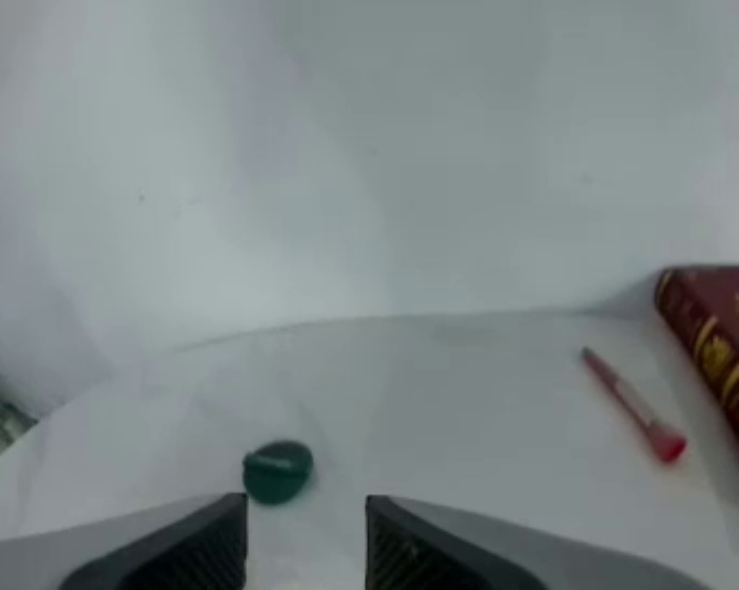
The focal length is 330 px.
**Question:** Give the 3D distance separating the spot at (418, 81) and the spot at (450, 424). Give it in mm. No need to be exact.
**Answer:** About 271mm.

**Question:** Okay, the spot at (478, 232) versus the spot at (418, 81): which one's closer to the camera?
**Answer:** The spot at (418, 81).

**Question:** Depth of the spot at (290, 567) from the viewer in mm? No need to be exact.
**Answer:** About 148mm.

